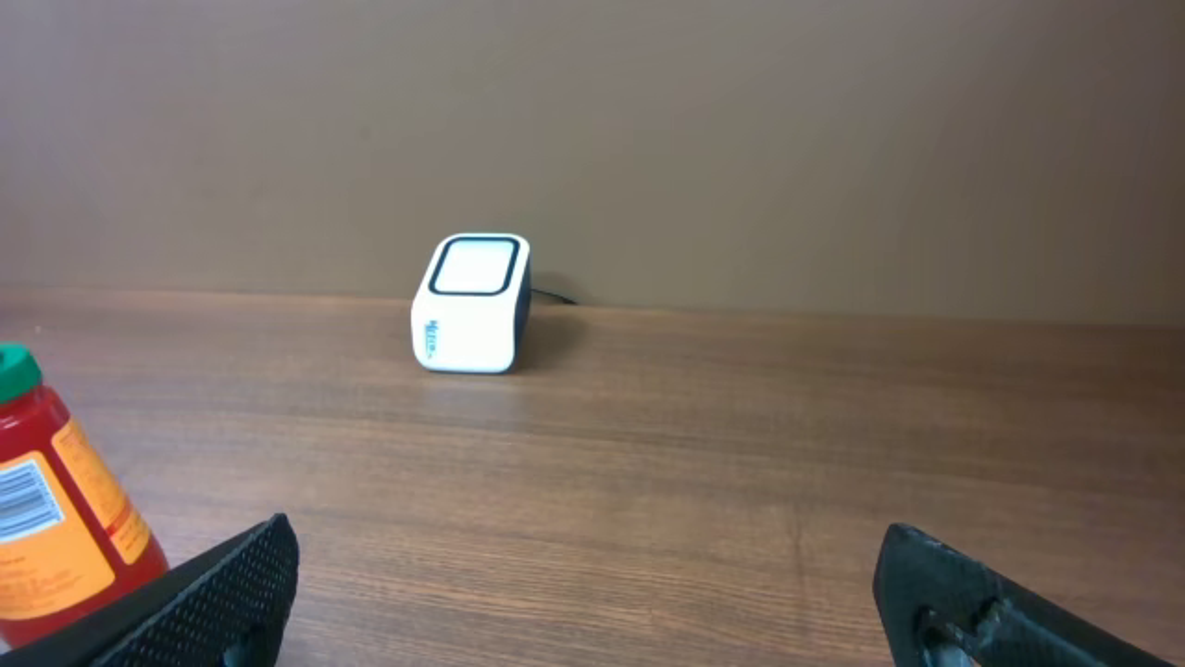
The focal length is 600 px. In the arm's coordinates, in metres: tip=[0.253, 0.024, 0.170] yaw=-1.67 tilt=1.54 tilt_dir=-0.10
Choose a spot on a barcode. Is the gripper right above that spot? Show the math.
Barcode: pixel (30, 497)
Spot straight below the gripper: below the picture
Offset right in the picture ~ -0.220 m
Offset up in the picture ~ 0.112 m
Picture right, in the arm's axes = (cos(yaw), sin(yaw)) = (cos(-1.67), sin(-1.67)) = (-0.099, -0.995)
Picture up, in the arm's axes = (-sin(yaw), cos(yaw)) = (0.995, -0.099)
Move = offset right * picture right + offset up * picture up = -0.220 * (-0.099, -0.995) + 0.112 * (0.995, -0.099) = (0.133, 0.208) m
Target = tip + move = (0.253, 0.024) + (0.133, 0.208) = (0.386, 0.232) m
Length of the move = sqrt(0.133**2 + 0.208**2) = 0.247 m
Lined up (within 0.02 m)? 0.247 >= 0.02, so no
